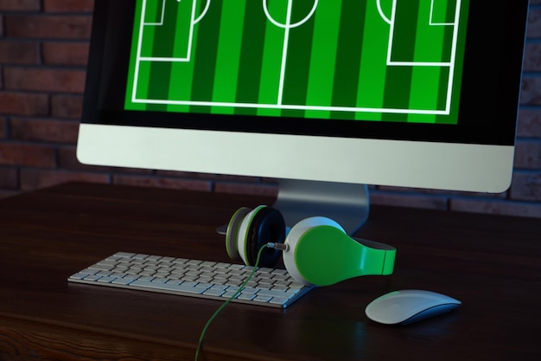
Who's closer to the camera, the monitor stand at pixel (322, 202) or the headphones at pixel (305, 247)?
headphones
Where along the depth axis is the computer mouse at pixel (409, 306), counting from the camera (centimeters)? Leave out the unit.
95
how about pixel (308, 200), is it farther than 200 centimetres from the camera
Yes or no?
no
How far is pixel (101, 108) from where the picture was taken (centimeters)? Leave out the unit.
137
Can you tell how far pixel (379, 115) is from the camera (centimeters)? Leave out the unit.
121
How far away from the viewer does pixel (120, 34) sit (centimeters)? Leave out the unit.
136
